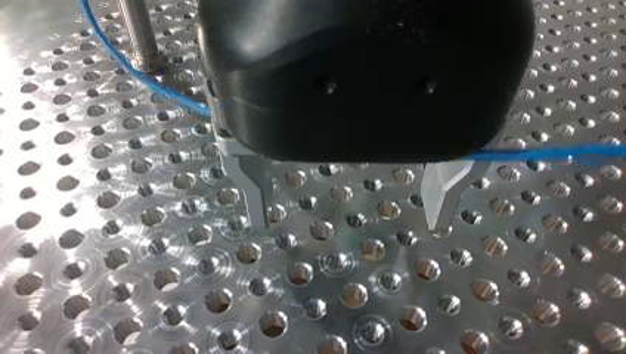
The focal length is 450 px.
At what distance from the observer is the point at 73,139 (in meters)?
0.196

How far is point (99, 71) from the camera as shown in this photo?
22.8cm

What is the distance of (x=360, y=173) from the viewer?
188 mm

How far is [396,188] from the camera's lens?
0.601ft

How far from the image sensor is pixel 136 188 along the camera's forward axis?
0.587 feet

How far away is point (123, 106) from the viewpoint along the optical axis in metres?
0.212

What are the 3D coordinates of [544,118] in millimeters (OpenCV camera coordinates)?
(108, -34, 214)

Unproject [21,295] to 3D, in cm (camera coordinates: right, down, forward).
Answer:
(-9.8, 3.5, 14.8)

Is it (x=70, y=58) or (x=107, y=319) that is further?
(x=70, y=58)

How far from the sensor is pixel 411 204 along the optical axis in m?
0.178

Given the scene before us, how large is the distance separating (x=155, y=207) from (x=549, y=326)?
0.146 meters

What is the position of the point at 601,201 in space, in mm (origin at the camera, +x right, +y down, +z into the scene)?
(115, 4, 183)

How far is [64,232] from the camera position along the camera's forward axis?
164 mm

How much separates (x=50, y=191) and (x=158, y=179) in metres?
0.041

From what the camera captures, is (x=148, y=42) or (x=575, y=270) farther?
(x=148, y=42)

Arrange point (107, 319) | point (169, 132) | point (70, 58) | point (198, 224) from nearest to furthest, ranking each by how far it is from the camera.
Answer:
point (107, 319), point (198, 224), point (169, 132), point (70, 58)

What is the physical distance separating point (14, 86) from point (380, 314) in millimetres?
204

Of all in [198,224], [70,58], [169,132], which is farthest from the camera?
[70,58]

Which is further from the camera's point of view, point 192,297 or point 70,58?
point 70,58

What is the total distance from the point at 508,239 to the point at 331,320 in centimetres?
7.5

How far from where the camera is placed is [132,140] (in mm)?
197

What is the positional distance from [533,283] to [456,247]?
0.028m
